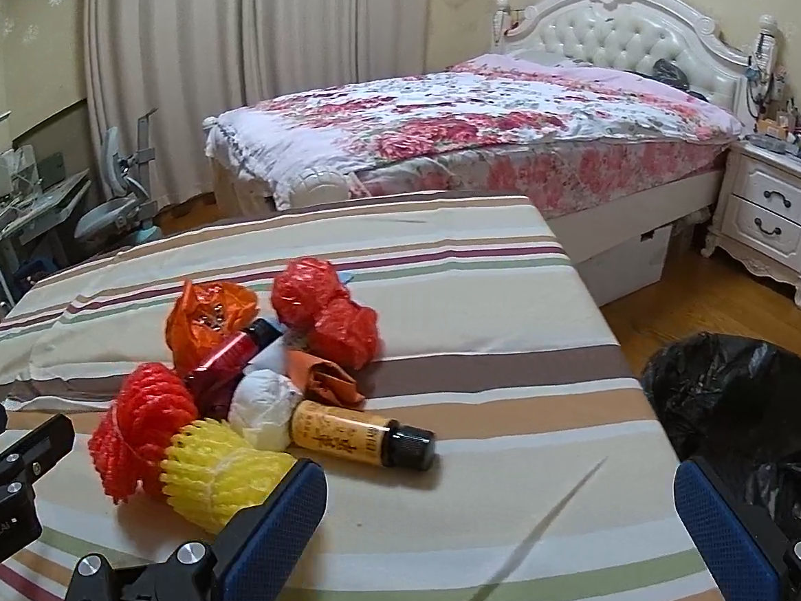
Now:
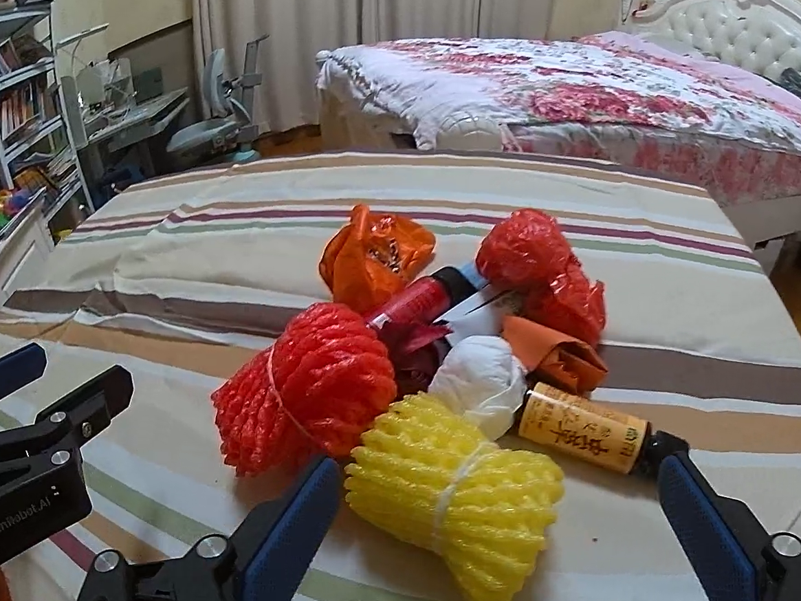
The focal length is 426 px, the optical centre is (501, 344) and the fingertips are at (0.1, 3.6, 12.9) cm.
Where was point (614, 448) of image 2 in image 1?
[360, 445]
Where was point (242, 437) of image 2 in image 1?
[101, 465]
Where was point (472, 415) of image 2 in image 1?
[248, 432]
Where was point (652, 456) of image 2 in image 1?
[396, 449]
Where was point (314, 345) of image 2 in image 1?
[134, 393]
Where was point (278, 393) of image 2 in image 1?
[119, 431]
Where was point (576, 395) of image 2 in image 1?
[337, 406]
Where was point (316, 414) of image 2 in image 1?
[141, 442]
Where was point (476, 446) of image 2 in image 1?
[233, 451]
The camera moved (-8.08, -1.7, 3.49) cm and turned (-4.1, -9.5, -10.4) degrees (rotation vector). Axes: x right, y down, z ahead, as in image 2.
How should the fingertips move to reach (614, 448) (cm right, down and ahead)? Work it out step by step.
Match in image 1: (360, 445)
Lens distortion: too large to triangulate
Estimated depth ~ 15.5 cm
Right of the camera ~ 4.3 cm
Down from the camera ~ 4.0 cm
Offset = (right, down, depth) - fingertips = (4.3, 4.0, 15.5) - (0.1, 3.6, 12.9) = (4.2, 0.4, 2.6) cm
Would the fingertips close on that exact spot? no
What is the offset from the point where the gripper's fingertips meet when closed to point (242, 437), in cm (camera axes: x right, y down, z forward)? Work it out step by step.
Match in image 1: (101, 465)
Lens distortion: too large to triangulate
Estimated depth ~ 11.9 cm
Right of the camera ~ -8.6 cm
Down from the camera ~ 3.1 cm
Offset = (right, down, depth) - fingertips = (-8.6, 3.1, 11.9) - (0.1, 3.6, 12.9) = (-8.7, -0.5, -1.0) cm
Would the fingertips close on that exact spot? no
